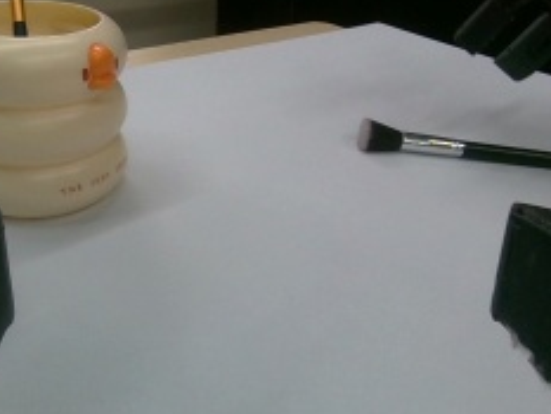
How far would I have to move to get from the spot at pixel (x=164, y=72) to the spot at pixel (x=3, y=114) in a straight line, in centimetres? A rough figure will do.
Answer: 27 cm
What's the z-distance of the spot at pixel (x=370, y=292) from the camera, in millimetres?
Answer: 265 mm
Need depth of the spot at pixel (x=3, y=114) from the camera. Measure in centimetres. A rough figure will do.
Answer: 23 cm
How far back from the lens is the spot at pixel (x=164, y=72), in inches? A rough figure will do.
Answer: 19 in
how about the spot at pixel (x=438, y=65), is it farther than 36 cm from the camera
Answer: yes
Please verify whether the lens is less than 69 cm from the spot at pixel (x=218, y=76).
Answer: yes
